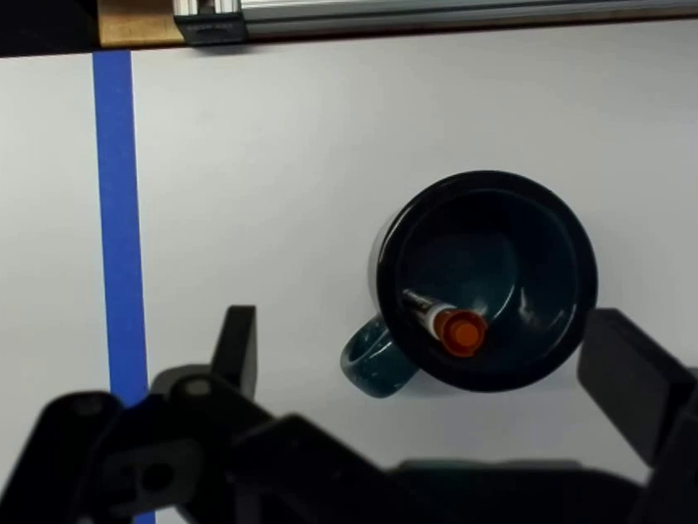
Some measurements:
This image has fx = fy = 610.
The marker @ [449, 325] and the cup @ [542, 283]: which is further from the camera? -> The cup is farther.
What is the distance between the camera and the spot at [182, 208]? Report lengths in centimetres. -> Somewhere near 37.0 centimetres.
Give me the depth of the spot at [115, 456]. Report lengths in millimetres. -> It's roughly 97 millimetres from the lens.
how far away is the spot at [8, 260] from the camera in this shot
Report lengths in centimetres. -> Approximately 36.3 centimetres.
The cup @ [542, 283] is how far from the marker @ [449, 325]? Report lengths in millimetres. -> About 106 millimetres, straight-line.
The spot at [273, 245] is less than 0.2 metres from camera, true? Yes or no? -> no
